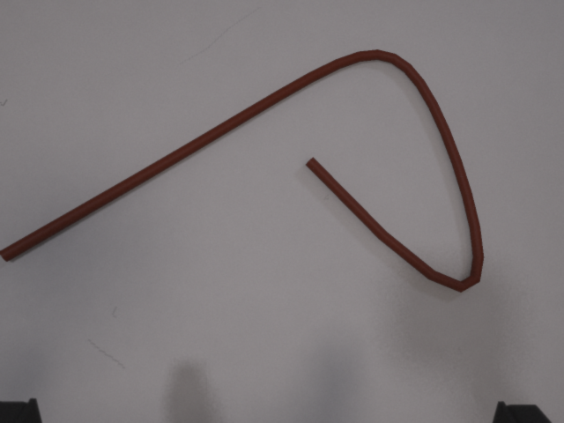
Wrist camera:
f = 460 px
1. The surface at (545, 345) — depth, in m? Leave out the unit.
0.194
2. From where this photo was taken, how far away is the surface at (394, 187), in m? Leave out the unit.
0.197
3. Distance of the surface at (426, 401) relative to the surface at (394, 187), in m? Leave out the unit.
0.087
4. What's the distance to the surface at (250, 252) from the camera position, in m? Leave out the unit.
0.179
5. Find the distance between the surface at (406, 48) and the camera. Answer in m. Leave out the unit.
0.214
